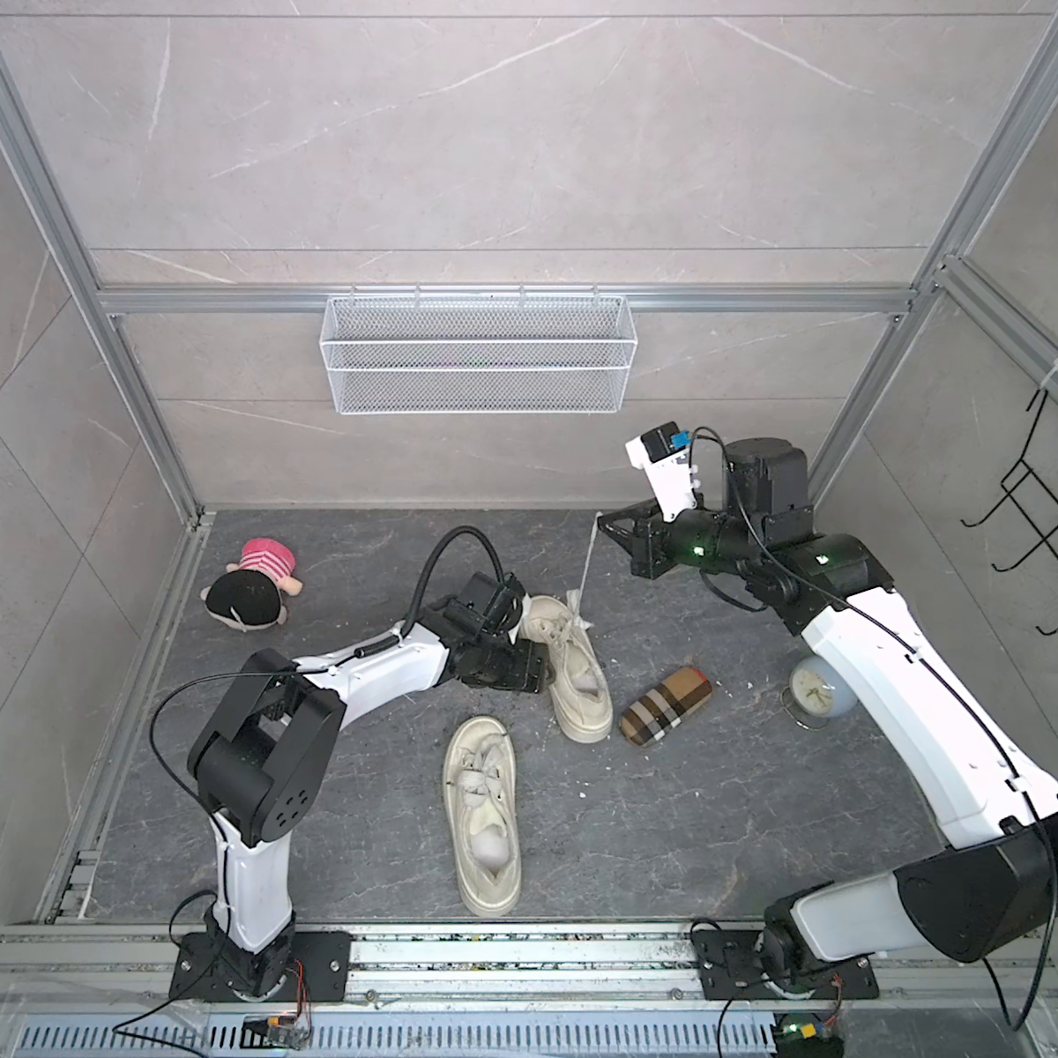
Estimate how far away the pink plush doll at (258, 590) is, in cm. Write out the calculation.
Real span ≈ 16.8 cm
Edges: (222, 625), (293, 554)
Apparent span = √((293 − 222)² + (625 − 554)²) = 100 px
Focal length ≈ 640 px
Depth = focal length × real span ÷ apparent span = 640 × 16.8 ÷ 100 = 107.5 cm
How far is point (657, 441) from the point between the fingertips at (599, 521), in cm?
13.7
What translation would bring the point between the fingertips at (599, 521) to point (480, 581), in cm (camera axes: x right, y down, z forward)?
-13.5, 6.9, 2.0
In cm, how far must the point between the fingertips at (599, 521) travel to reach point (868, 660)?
32.0
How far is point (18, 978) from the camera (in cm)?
75.1
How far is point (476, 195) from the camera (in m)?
0.840
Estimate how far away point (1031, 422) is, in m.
0.755
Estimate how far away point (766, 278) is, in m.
0.929
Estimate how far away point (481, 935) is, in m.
0.786
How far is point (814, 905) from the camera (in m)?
0.627
